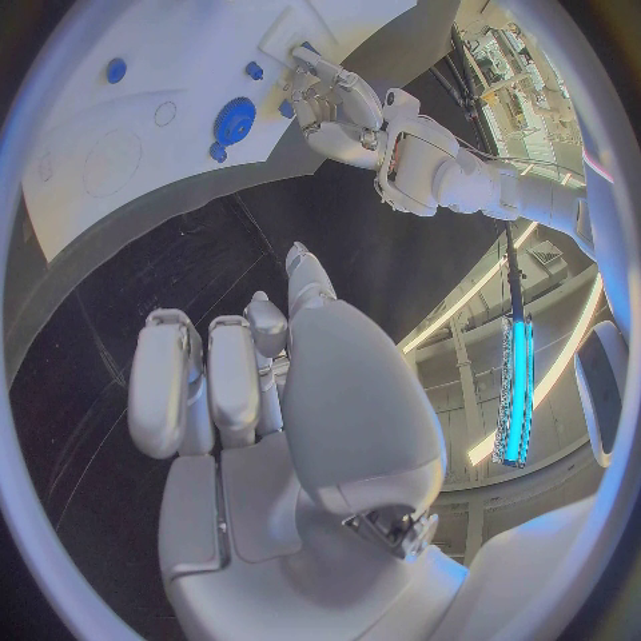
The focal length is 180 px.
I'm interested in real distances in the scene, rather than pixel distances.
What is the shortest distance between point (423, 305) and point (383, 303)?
0.333 metres

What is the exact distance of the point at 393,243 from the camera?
3.374 ft

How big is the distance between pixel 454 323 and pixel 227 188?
10.554 feet

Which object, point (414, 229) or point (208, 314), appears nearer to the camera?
point (208, 314)

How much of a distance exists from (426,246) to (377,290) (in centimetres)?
42.1

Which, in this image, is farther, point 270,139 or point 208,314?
point 208,314

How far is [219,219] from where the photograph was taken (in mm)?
678

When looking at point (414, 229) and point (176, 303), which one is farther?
point (414, 229)

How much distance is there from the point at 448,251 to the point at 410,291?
1.208 ft

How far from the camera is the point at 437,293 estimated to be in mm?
1167

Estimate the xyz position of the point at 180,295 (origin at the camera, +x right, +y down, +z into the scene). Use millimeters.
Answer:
(-587, -86, 655)

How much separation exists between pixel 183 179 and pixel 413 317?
143.8 cm

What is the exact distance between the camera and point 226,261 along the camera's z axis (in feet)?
2.435

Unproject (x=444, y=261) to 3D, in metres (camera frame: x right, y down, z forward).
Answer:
(0.915, -0.339, 1.064)

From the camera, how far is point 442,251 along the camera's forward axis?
1036mm

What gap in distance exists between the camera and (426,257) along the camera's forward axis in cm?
105.9

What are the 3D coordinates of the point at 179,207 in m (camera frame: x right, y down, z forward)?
(-0.227, -0.151, 0.228)

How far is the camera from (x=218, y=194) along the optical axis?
0.987ft

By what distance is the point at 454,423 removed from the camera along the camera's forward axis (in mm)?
2124

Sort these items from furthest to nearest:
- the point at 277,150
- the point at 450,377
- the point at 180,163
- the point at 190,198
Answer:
the point at 450,377, the point at 277,150, the point at 190,198, the point at 180,163

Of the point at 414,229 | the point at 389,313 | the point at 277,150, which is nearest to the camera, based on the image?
the point at 277,150

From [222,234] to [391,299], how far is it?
110.0cm

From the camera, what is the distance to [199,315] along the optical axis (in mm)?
718
